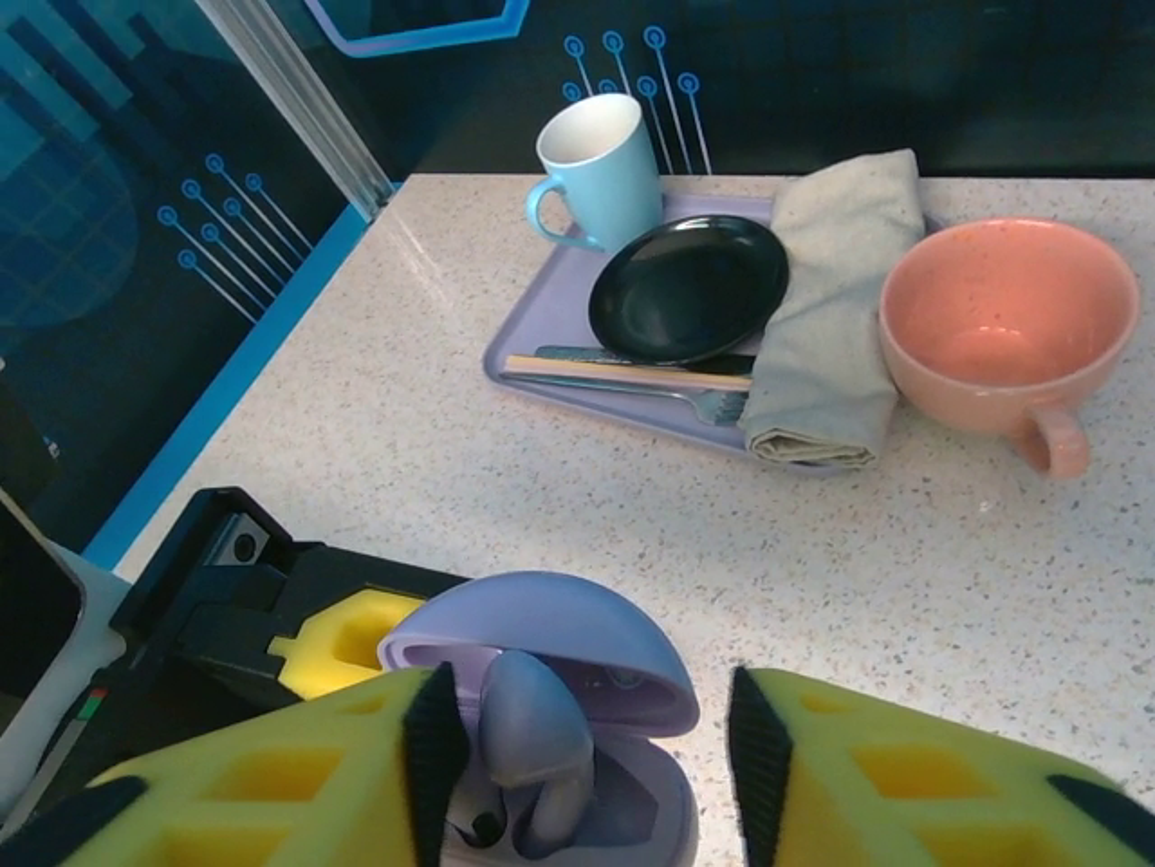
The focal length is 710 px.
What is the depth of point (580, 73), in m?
0.59
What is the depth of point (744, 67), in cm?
52.6
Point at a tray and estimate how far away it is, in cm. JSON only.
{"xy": [551, 315], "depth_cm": 58.1}
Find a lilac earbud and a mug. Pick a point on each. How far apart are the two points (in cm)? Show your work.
Lilac earbud: pixel (535, 736), depth ≈ 9.3 cm
Mug: pixel (1007, 316), depth ≈ 41.5 cm
Offset across the image ≈ 28.3 cm
Depth offset = 41.5 − 9.3 = 32.2 cm
Distance = √(offset across the image² + depth offset²) = √(28.3² + 32.2²) = 42.9 cm
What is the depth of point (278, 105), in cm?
74.0
